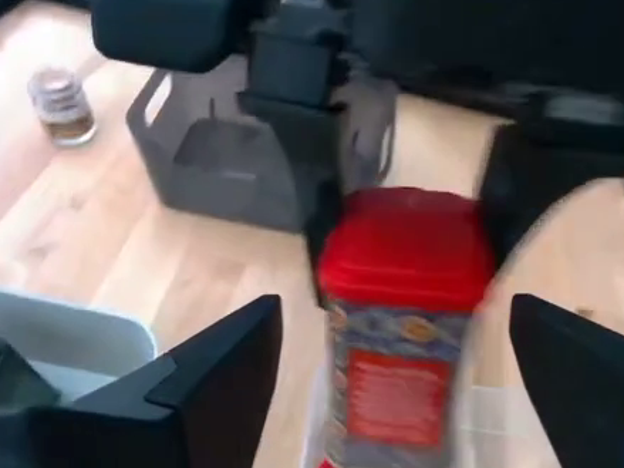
(1) Work out how far the spice container near (401, 322) is from the spot at (587, 458). (Unit: centimetres)
Solution: 5.5 centimeters.
(2) How far is it from the spot at (444, 457) over to the spot at (255, 155) in centimetres?
Solution: 35.0 centimeters.
(3) What's the depth to the spice container near (401, 322) in centimetres?
Solution: 12.1 centimeters.
(4) How much distance separates the camera from the spot at (444, 457) in centimetres?
Solution: 14.1 centimeters.
(5) How far away from the viewer does the spot at (587, 458) sit in centimetres?
Solution: 7.3 centimeters.
